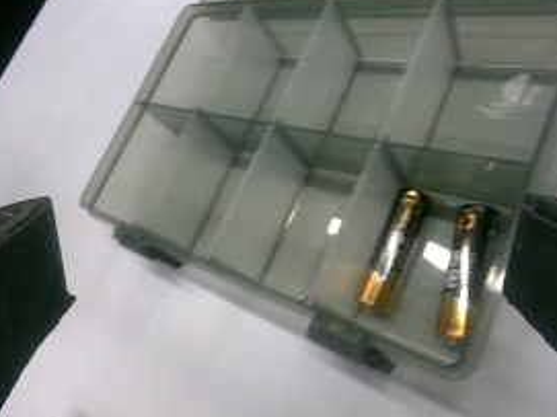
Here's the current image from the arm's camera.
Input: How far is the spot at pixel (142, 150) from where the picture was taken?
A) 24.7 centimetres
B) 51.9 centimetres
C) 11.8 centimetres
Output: A
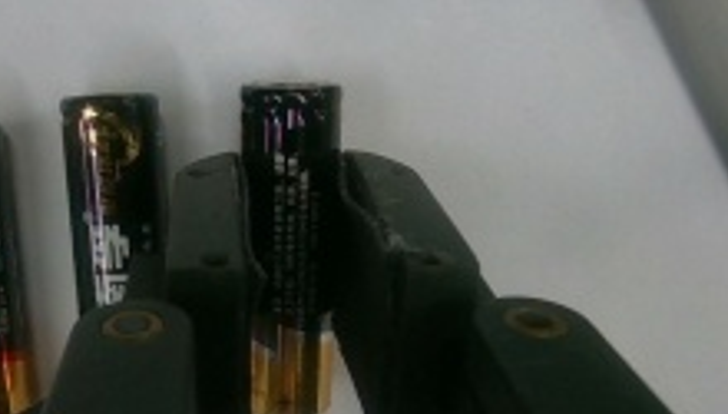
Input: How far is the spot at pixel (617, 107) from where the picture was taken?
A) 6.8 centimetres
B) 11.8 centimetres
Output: B
